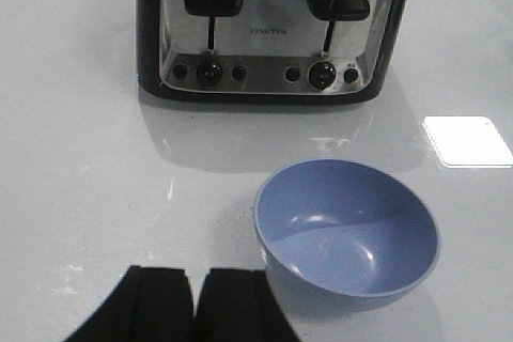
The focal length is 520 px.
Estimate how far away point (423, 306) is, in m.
0.404
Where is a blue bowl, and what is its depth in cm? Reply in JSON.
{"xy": [350, 237], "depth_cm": 44.0}
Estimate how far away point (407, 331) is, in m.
0.388
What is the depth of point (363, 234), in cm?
43.9
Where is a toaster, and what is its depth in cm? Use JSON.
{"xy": [283, 29], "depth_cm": 50.7}
